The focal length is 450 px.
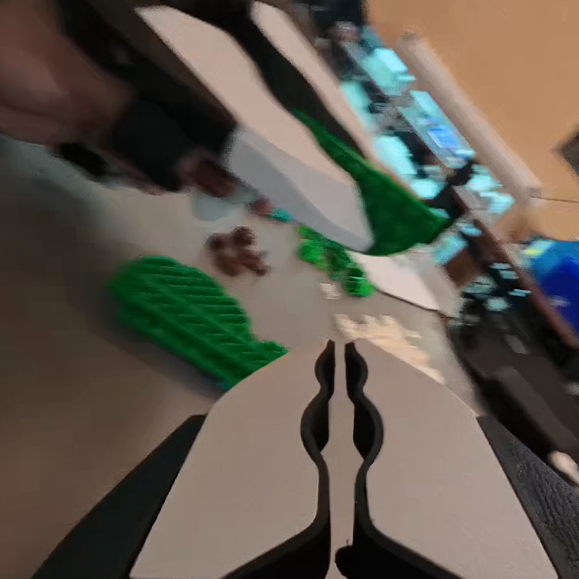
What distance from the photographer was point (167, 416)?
175 millimetres

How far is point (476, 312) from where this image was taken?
576 mm

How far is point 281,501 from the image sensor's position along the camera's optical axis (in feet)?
0.234

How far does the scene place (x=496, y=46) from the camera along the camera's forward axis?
18.58 inches

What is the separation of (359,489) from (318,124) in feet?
0.446

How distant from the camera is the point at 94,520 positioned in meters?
0.071

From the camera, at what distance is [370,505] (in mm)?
69

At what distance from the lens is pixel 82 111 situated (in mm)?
185

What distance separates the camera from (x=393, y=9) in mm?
489

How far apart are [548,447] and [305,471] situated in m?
0.412

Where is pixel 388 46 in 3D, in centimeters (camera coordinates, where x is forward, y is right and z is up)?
(49.0, 10.3, 23.3)

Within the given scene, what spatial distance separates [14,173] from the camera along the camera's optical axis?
0.221m

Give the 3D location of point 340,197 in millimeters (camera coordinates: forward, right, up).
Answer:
(157, 18, 28)

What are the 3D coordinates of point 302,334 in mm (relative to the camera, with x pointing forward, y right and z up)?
(289, 9, -32)

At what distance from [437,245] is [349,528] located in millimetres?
3863
